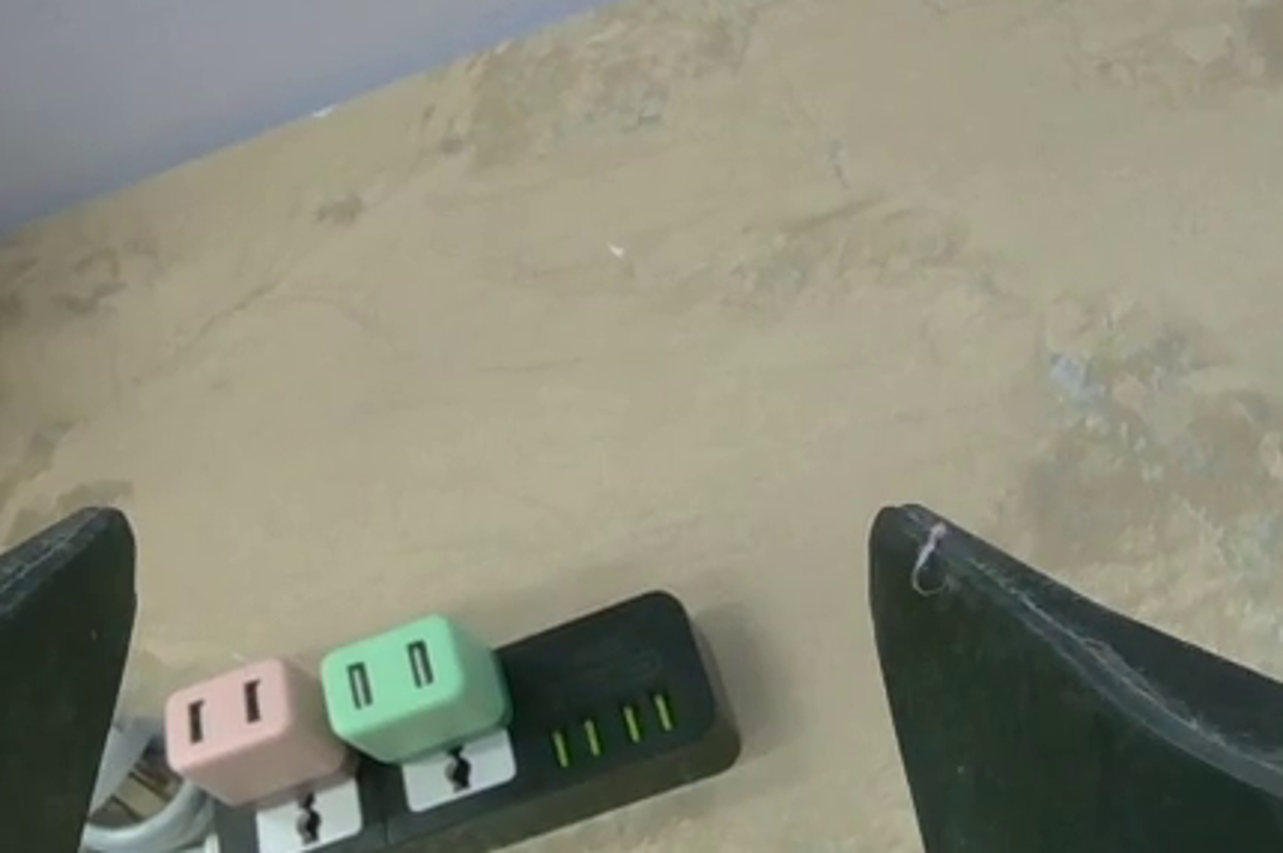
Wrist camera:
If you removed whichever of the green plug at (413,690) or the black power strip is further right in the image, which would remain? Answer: The green plug.
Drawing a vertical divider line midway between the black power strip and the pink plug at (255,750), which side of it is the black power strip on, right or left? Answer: Right.
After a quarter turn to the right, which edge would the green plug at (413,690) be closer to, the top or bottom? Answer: Top.
